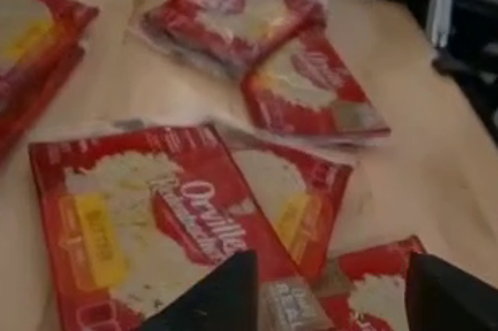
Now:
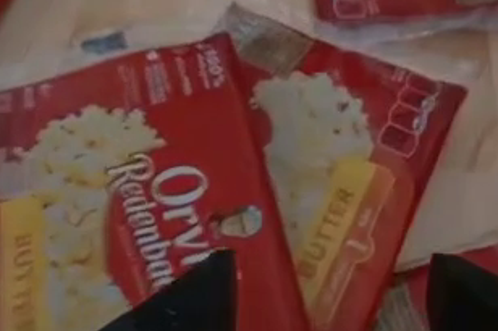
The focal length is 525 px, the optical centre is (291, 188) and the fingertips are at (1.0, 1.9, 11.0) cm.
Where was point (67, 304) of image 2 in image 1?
[135, 243]
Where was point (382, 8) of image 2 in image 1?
[296, 128]
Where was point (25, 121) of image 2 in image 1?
[83, 156]
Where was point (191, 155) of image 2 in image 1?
[202, 176]
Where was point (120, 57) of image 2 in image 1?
[145, 128]
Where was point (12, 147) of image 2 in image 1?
[77, 168]
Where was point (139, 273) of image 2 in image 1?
[180, 230]
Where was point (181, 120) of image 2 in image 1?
[193, 160]
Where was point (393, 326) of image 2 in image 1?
[334, 280]
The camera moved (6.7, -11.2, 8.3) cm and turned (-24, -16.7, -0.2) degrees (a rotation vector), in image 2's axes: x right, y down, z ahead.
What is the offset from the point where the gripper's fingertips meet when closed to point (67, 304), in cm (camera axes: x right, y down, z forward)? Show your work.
In image 1: (135, 243)
Lens distortion: small
Corrected for the turn = (135, 243) rotated by (24, 16.7, 0.2) degrees = (291, 18)
Disparity in y = 18 − 304 = -286 px
Pixels from centre = 18 − 188 = -170 px
Depth = (focal length × move down − pixels from centre × move ahead) / disparity = (525 × (-11.2) − (-170) × 8.3) / (-286) = (-5880 − (-1411)) / (-286) = -4469 / (-286) = 15.6 cm
Right of the camera = (x − centre x) × depth / focal length = (67 − 291) × 15.6 / 525 = -6.7 cm
Down from the camera = (y − centre y) × depth / focal length = (304 − 188) × 15.6 / 525 = 3.4 cm
Offset = (right, down, depth) − fingertips = (-6.7, 3.4, 15.6) − (1.0, 1.9, 11.0) = (-7.7, 1.5, 4.6) cm
Is that point where the fingertips would close? no
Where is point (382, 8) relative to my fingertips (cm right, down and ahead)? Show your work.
In image 1: (296, 128)
Lens distortion: small
Corrected for the turn = (296, 128) rotated by (24, 16.7, 0.2) degrees = (471, -133)
Disparity in y = -133 − 8 = -141 px
Pixels from centre = -133 − 188 = -321 px
Depth = (focal length × move down − pixels from centre × move ahead) / disparity = (525 × (-11.2) − (-321) × 8.3) / (-141) = (-5880 − (-2664.3)) / (-141) = -3215.7 / (-141) = 22.8 cm
Right of the camera = (x − centre x) × depth / focal length = (382 − 291) × 22.8 / 525 = 4.0 cm
Down from the camera = (y − centre y) × depth / focal length = (8 − 188) × 22.8 / 525 = -7.8 cm
Offset = (right, down, depth) − fingertips = (4.0, -7.8, 22.8) − (1.0, 1.9, 11.0) = (3.0, -9.7, 11.8) cm
Is that point where the fingertips would close? no
